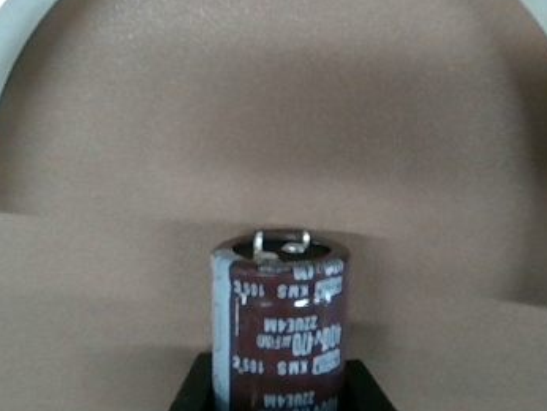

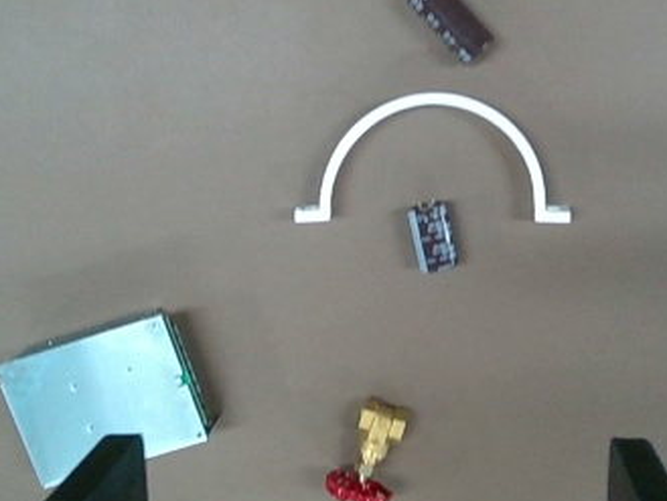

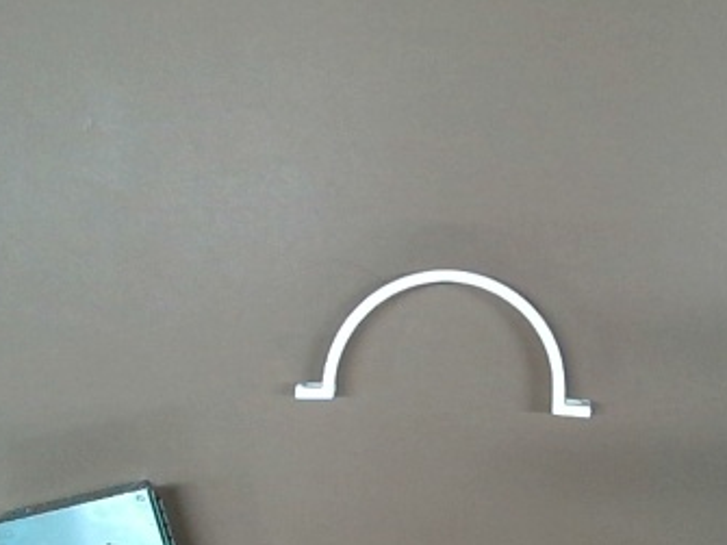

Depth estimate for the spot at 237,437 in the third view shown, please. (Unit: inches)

23.4

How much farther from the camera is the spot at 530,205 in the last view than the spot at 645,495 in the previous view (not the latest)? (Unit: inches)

17.5

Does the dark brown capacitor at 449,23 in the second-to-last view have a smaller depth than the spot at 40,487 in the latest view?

Yes.

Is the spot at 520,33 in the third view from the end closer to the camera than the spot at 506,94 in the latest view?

Yes.

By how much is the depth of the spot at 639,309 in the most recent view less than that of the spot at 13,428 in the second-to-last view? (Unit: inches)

3.5

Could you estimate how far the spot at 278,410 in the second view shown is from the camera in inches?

24.7

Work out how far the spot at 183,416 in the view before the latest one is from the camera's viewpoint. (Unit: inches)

23.5

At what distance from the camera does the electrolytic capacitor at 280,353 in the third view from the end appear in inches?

4.9

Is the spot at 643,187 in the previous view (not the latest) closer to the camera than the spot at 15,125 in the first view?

No.

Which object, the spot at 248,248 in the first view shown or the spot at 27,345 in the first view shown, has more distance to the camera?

spot at 27,345 in the first view shown

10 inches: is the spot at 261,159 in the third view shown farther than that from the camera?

Yes.

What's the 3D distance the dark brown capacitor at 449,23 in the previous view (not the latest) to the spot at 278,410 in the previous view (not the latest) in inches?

12.6

